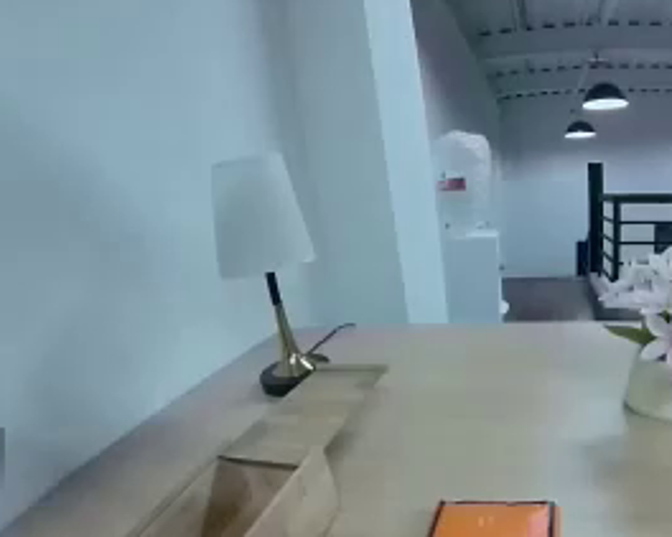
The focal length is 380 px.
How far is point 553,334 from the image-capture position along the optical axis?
65.4cm

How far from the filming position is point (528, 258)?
190.23 inches

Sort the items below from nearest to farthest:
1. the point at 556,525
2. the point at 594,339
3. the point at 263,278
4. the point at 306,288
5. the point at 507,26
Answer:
the point at 556,525
the point at 594,339
the point at 263,278
the point at 306,288
the point at 507,26

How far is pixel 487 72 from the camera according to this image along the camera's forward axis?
491.4cm

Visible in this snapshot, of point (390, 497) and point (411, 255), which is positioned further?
point (411, 255)

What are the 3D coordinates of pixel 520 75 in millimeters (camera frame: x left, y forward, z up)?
(-2320, 4822, 2740)

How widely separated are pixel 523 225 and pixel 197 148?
15.892ft

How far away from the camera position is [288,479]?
0.927 ft

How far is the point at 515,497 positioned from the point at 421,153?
4.338 feet

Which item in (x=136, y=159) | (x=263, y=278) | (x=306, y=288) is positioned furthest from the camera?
(x=306, y=288)

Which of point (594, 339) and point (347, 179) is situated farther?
point (347, 179)

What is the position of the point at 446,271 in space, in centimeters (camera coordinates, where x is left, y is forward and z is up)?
(-49.6, 171.8, 0.0)

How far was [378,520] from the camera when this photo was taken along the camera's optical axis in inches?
12.18

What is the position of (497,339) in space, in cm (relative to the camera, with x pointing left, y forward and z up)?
(-30.7, 68.3, -12.8)

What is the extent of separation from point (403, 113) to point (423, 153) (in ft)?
0.722

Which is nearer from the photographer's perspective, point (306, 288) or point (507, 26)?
point (306, 288)

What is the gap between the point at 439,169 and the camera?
1735 mm

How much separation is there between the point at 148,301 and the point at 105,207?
0.185 m

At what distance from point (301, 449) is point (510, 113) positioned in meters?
5.709

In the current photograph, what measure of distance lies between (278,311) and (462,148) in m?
1.332

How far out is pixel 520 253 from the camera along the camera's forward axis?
488.4 cm

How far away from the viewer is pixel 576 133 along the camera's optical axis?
450.5 cm

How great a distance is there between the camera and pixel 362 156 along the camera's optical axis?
3.821 feet
